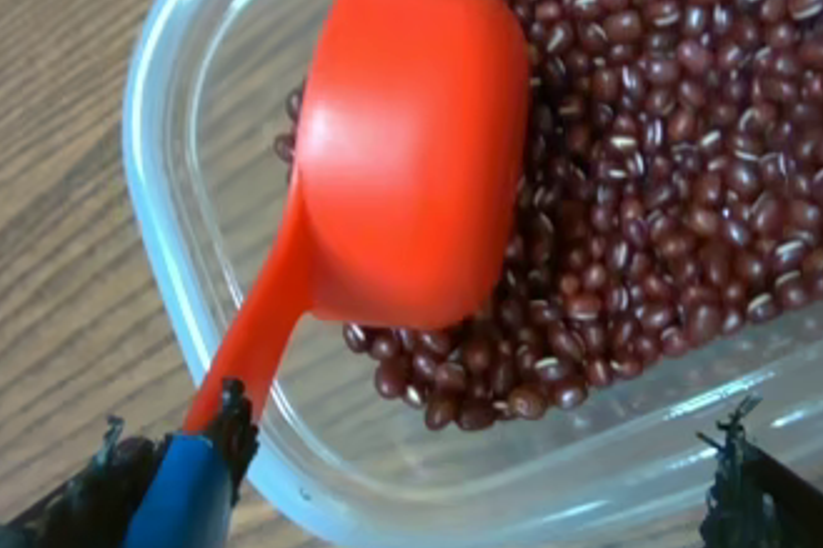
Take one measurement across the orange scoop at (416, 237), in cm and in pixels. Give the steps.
True size ≈ 3.8 cm
Endpoints: (289, 193), (499, 267)
Size in the image = √((499 - 289)² + (267 - 193)²) = 223 px
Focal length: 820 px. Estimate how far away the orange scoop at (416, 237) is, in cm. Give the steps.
Depth = focal length · true size / size in the image = 820 · 3.8 / 223 = 14.0 cm
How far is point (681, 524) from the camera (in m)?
0.176
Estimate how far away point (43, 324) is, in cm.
25.1
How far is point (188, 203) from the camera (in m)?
0.148
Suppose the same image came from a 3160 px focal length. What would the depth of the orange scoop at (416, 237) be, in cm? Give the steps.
Depth = focal length · true size / size in the image = 3160 · 3.8 / 223 = 53.8 cm
